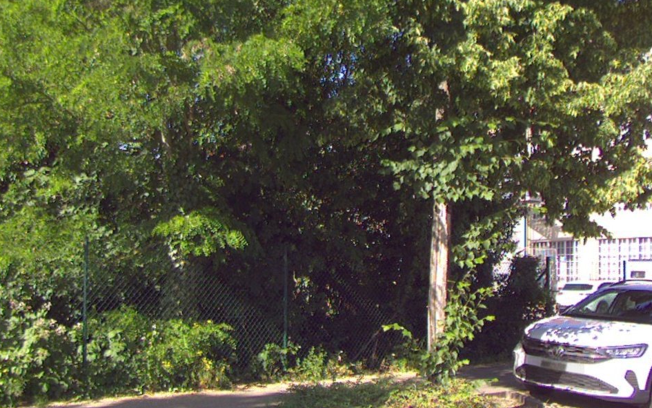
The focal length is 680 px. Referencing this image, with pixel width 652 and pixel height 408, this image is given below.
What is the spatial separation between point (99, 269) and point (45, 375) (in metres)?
1.47

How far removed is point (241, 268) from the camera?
393 inches

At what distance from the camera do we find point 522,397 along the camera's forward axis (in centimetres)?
871

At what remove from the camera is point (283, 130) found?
922 cm

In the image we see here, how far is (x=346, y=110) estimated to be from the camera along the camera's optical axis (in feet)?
23.7

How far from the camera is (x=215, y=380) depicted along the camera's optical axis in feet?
28.0

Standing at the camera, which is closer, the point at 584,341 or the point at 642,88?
the point at 642,88

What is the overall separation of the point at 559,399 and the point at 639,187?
8.71 ft

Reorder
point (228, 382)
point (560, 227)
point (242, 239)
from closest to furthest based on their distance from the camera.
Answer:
point (560, 227) → point (228, 382) → point (242, 239)

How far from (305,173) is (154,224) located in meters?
3.05

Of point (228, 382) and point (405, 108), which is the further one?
point (228, 382)

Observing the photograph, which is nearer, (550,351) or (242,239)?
(550,351)

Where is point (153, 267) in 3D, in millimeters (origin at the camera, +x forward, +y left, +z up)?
(8734, 2290, -799)

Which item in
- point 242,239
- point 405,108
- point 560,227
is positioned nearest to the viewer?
point 405,108

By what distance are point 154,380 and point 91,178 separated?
3380mm

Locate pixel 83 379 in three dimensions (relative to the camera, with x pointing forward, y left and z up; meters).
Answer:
(7.90, 2.98, -2.06)

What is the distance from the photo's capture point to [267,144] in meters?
9.82

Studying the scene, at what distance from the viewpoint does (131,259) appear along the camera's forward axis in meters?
8.56

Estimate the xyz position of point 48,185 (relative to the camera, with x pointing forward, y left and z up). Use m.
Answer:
(8.90, 3.79, 0.26)

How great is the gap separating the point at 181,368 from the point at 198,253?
1481 millimetres

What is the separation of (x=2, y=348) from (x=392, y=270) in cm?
684

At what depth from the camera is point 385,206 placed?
11853 mm

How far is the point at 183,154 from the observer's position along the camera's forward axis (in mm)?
8637
